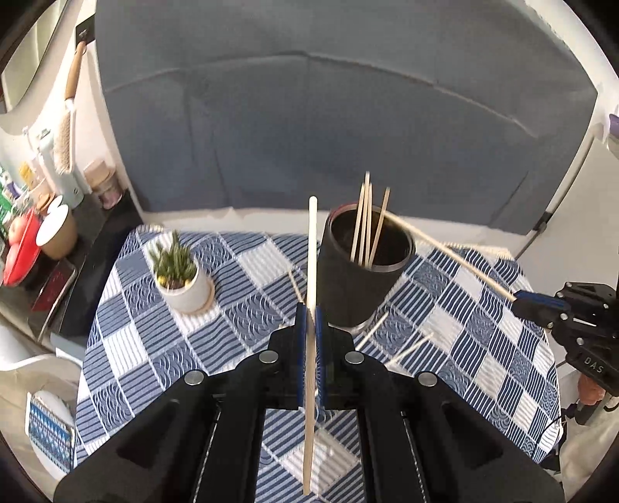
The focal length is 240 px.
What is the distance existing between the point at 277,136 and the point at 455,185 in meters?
0.387

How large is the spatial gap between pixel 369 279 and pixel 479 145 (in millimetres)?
391

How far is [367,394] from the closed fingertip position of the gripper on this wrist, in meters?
0.071

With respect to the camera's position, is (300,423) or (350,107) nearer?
(300,423)

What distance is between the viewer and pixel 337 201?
0.483m

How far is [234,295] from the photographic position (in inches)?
14.44

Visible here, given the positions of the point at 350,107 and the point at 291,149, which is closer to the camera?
the point at 350,107

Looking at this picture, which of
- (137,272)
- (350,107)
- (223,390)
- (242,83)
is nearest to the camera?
(223,390)

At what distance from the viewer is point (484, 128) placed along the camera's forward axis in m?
0.325

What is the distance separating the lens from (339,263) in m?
0.248

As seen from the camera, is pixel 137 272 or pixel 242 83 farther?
pixel 137 272

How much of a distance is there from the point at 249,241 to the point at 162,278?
7.36 inches

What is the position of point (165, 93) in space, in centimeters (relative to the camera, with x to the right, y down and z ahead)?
(-23.7, -26.0, 27.4)

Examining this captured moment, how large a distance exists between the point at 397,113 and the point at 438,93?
3.43 inches

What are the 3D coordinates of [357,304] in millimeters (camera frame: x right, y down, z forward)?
(61, 66, 291)

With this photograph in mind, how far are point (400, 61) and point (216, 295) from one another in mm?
474

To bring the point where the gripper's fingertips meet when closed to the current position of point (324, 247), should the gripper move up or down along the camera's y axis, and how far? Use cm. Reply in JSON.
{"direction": "up", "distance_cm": 3.9}

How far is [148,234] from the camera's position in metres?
0.423

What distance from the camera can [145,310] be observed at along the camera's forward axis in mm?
324

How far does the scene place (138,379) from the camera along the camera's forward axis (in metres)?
0.251

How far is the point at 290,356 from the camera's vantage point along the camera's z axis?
83mm

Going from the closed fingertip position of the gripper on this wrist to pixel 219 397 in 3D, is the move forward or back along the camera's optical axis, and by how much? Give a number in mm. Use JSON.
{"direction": "back", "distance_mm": 64}

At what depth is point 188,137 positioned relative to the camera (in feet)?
1.141

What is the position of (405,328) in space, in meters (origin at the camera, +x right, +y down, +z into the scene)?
(0.160, 0.127, 0.360)

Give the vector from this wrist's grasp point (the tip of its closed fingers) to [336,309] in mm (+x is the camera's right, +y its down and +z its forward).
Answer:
(37, 43, 184)

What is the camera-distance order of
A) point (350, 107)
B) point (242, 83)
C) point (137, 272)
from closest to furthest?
point (242, 83), point (350, 107), point (137, 272)

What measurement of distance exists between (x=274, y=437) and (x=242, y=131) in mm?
460
